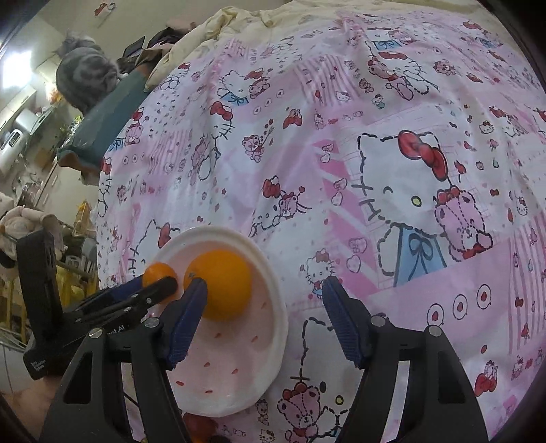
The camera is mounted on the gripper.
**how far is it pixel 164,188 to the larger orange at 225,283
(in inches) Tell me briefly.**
It's about 8.8 inches.

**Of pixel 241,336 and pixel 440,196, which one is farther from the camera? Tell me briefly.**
The farther one is pixel 241,336.

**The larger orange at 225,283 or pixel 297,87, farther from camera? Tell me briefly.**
Pixel 297,87 is more distant.

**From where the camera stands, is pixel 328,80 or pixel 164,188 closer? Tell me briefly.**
Pixel 328,80, by the look of it.

